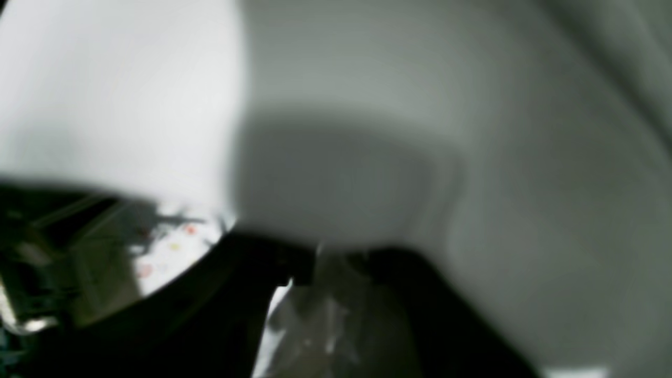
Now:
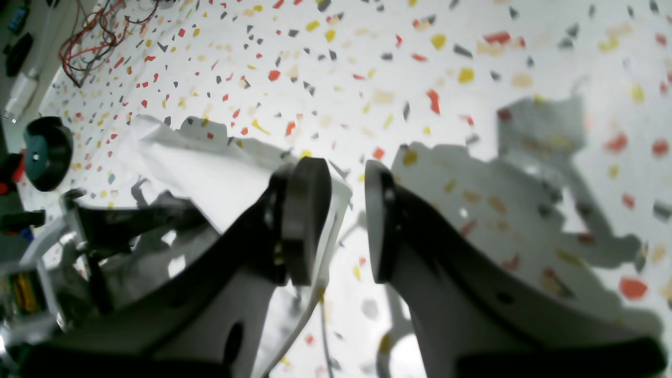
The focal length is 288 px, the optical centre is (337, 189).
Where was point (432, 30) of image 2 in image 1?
out of view
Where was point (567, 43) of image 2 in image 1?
out of view
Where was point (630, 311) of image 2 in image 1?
out of view
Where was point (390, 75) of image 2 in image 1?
out of view
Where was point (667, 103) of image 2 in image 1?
out of view
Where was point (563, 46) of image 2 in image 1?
out of view
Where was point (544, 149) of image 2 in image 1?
out of view
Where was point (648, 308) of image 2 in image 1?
out of view
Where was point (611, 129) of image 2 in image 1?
out of view
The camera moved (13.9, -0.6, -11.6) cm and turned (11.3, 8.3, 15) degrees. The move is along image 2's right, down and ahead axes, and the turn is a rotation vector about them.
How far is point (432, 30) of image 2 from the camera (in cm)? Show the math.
Same point in image 1: out of view, so can't triangulate
Depth ≈ 23.5 cm
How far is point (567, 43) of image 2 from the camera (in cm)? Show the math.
Same point in image 1: out of view, so can't triangulate
Depth ≈ 19.3 cm
